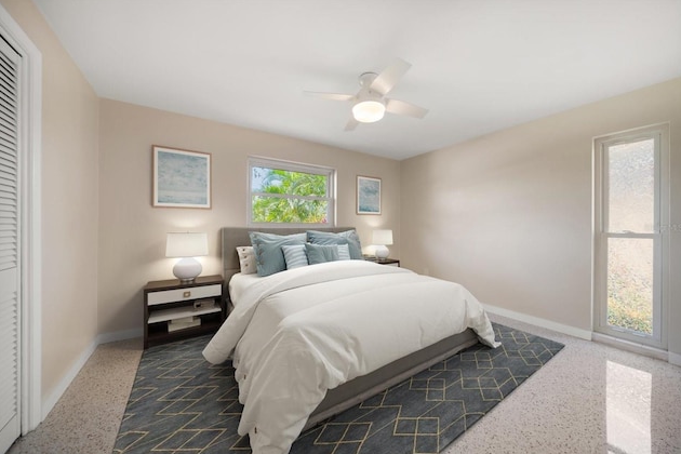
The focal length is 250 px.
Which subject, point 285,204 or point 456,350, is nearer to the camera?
point 456,350

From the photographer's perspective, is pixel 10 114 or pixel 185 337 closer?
pixel 10 114

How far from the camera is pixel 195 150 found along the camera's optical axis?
298 centimetres

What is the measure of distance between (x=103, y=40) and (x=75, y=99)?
1.89 ft

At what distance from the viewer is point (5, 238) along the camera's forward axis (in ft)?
4.30

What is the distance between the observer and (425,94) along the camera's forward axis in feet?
8.16

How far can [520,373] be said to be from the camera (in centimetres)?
203

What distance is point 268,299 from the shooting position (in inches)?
71.5

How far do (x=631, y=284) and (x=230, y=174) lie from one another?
178 inches

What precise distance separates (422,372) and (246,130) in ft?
11.0

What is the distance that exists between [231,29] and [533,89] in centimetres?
263

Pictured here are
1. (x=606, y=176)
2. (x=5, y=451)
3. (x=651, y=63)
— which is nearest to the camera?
(x=5, y=451)

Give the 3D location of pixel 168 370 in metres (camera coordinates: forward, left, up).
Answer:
(2.07, 1.42, -1.18)

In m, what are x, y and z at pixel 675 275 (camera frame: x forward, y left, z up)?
(2.20, -2.89, -0.42)

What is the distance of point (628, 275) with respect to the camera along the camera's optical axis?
2552 millimetres

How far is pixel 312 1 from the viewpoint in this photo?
1464mm

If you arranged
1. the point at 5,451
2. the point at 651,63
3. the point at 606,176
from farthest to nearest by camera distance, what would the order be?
the point at 606,176, the point at 651,63, the point at 5,451

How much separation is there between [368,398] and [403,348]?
0.42 metres

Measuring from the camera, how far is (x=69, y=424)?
4.89 feet

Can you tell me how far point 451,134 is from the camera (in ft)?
11.7

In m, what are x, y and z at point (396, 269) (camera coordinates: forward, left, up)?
(2.72, -0.59, -0.46)

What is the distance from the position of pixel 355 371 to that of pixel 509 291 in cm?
284

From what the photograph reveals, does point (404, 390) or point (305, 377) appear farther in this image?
point (404, 390)
